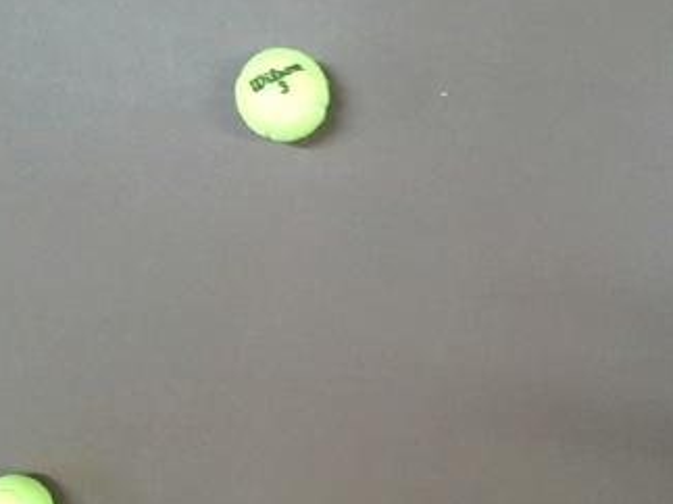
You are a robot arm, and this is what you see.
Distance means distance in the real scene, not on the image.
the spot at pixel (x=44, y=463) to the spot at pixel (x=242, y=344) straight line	8 inches
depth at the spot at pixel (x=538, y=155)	25 inches
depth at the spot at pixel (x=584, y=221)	25 inches
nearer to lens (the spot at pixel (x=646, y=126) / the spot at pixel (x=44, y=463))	The spot at pixel (x=646, y=126)
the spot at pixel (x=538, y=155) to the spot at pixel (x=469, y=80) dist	3 inches
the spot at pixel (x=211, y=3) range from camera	26 inches
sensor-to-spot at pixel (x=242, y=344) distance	27 inches
